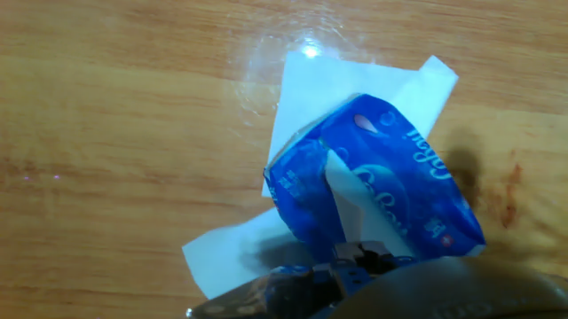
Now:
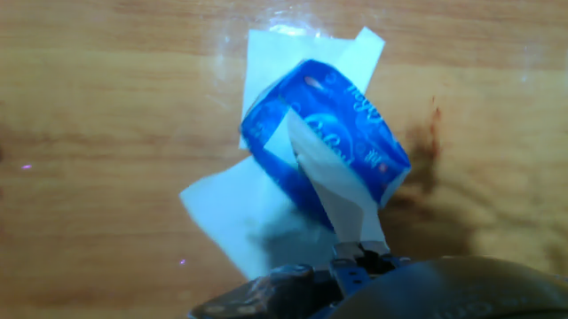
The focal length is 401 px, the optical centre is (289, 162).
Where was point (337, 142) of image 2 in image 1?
[391, 203]
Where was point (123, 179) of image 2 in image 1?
[117, 224]
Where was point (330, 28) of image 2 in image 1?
[388, 55]
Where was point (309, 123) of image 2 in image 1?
[358, 176]
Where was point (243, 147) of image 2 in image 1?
[267, 195]
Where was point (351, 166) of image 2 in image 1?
[406, 236]
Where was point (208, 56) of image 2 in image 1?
[233, 80]
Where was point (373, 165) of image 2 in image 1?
[434, 235]
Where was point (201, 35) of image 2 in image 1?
[226, 55]
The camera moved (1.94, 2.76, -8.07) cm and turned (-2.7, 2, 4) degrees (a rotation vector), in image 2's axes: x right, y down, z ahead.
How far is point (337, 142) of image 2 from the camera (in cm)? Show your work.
Match in image 1: (391, 203)
Lens distortion: small
Corrected for the turn = (391, 203) rotated by (2.7, -2, -4) degrees = (378, 177)
Parallax in x = 378 - 337 = 41 px
Pixels from centre = 378 - 289 = 89 px
Depth = (focal length * move right - pixels from centre * move ahead) / parallax = (401 * 1.94 - 89 * (-8.07)) / 41 = (777.94 - (-718.23)) / 41 = 1496.17 / 41 = 36.5 cm
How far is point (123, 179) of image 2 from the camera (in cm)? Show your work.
Match in image 1: (117, 224)
Lens distortion: small
Corrected for the turn = (117, 224) rotated by (2.7, -2, -4) degrees = (106, 218)
Parallax in y = 218 - 179 = 39 px
Pixels from centre = 218 - 162 = 56 px
Depth = (focal length * move down - pixels from centre * move ahead) / parallax = (401 * 2.76 - 56 * (-8.07)) / 39 = (1106.76 - (-451.92)) / 39 = 1558.68 / 39 = 40.0 cm
